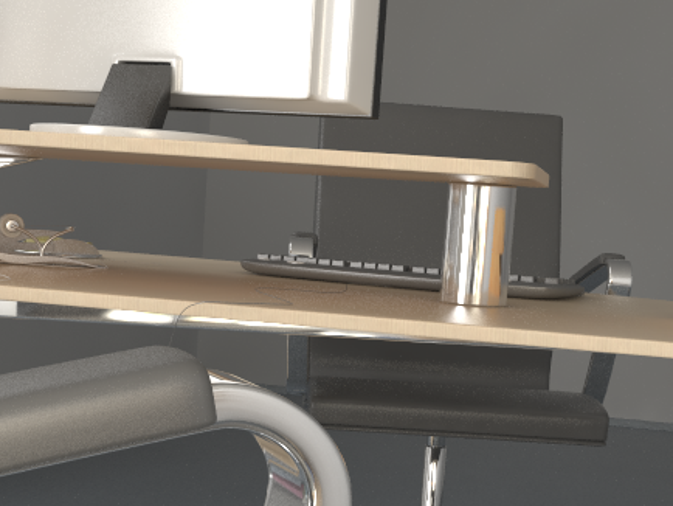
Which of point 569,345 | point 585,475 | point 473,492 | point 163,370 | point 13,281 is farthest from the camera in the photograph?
point 585,475

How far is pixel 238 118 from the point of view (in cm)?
609

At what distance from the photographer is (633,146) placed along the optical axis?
18.9 feet

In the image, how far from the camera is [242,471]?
424 cm

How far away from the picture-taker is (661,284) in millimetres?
5747

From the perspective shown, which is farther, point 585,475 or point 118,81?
point 585,475

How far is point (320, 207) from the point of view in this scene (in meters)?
2.69

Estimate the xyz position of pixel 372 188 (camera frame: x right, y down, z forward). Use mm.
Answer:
(71, -124, 2707)

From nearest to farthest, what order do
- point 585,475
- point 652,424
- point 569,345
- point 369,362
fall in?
point 569,345, point 369,362, point 585,475, point 652,424

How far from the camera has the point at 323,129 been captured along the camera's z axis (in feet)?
8.99

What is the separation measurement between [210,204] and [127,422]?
576cm

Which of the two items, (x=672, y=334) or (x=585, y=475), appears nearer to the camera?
(x=672, y=334)

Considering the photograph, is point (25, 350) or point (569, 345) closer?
point (569, 345)

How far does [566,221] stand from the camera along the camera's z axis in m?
5.82

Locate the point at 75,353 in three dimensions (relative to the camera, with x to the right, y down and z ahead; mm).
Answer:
(-901, 346, 4735)

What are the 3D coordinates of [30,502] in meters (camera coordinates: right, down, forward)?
(-0.82, 0.66, 3.62)

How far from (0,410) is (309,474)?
100 mm

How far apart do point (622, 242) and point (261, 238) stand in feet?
5.11

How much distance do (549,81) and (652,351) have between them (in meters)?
4.64

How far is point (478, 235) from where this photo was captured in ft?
5.22

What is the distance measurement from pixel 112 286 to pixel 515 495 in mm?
2841

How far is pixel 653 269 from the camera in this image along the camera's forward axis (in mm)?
5751

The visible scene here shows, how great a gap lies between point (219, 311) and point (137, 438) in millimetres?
976
